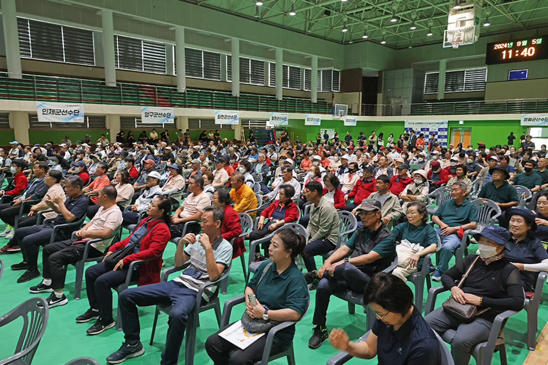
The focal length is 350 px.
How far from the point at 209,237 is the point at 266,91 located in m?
23.6

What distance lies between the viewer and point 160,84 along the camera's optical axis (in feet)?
67.1

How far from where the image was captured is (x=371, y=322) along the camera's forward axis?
313cm

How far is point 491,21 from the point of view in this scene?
2336 centimetres

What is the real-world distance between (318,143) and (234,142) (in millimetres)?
5518

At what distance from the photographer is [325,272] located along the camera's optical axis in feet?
10.4

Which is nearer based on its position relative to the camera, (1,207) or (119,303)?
(119,303)

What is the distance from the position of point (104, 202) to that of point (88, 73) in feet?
55.3

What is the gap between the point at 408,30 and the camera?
25312 mm

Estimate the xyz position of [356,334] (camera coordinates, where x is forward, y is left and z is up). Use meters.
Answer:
(3.34, -0.80, -1.47)

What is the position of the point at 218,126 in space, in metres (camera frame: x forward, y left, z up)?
(23.36, 3.73, 3.81)

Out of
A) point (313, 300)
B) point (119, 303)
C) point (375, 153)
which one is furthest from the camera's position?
point (375, 153)

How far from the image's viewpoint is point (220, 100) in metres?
20.0

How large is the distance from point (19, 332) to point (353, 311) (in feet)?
11.0

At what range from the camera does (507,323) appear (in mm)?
3459

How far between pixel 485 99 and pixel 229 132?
1830 centimetres

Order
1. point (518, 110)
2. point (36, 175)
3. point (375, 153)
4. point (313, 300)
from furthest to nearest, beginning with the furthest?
point (518, 110), point (375, 153), point (36, 175), point (313, 300)

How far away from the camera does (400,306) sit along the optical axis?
1745 millimetres

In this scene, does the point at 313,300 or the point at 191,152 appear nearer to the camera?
the point at 313,300

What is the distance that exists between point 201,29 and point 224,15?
191 centimetres

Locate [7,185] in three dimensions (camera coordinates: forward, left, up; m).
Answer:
(10.62, 8.19, -0.10)

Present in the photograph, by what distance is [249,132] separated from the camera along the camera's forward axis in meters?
24.6

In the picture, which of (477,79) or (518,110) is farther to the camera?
(477,79)
